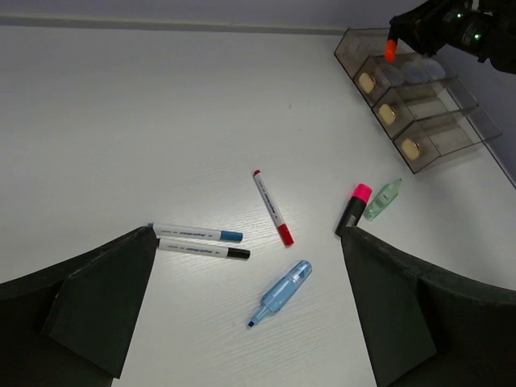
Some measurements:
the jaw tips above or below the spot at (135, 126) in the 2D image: below
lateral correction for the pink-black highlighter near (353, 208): right
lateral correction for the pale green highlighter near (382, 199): right
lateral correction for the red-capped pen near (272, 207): right
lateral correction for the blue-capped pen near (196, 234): left
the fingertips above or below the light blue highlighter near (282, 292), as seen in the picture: above
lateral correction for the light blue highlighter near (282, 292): right
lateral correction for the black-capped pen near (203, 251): left
